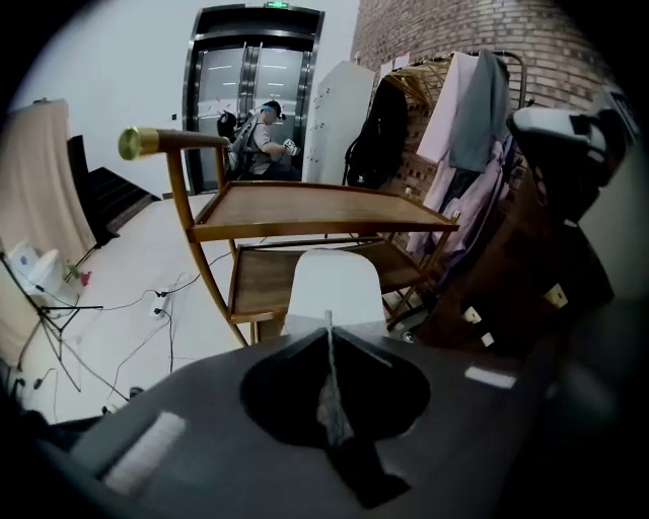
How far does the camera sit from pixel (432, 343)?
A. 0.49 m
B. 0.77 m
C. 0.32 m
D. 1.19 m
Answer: A. 0.49 m
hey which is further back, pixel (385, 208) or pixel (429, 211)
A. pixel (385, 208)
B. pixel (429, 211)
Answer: B. pixel (429, 211)
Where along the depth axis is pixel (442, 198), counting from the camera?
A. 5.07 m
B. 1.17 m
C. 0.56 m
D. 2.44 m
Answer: C. 0.56 m
